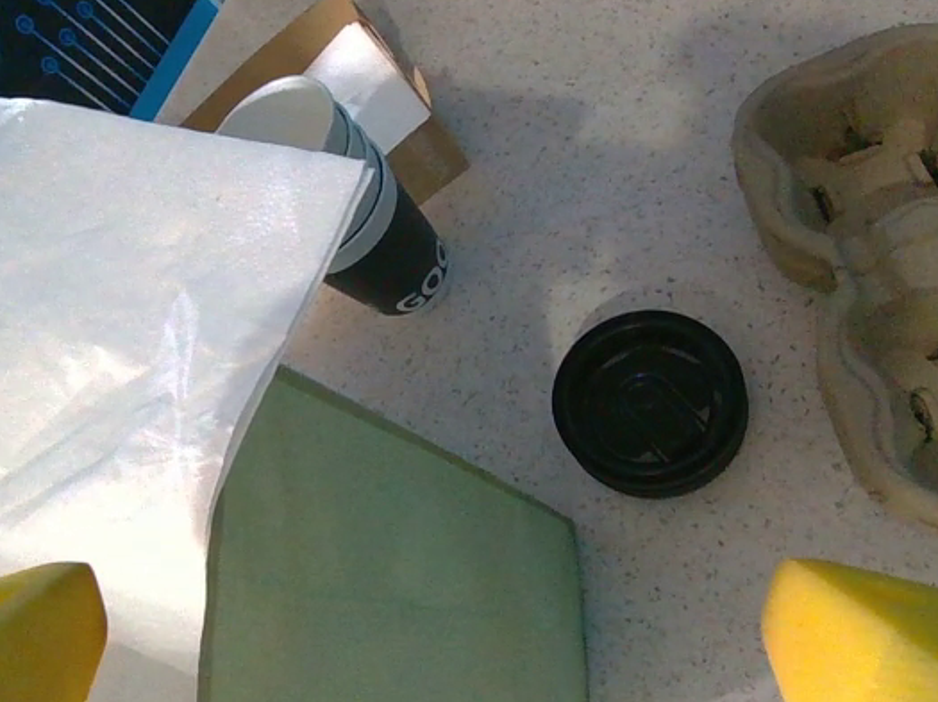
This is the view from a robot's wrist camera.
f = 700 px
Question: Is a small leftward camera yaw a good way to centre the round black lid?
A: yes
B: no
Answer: B

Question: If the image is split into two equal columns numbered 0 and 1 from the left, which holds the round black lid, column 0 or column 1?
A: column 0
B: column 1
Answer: B

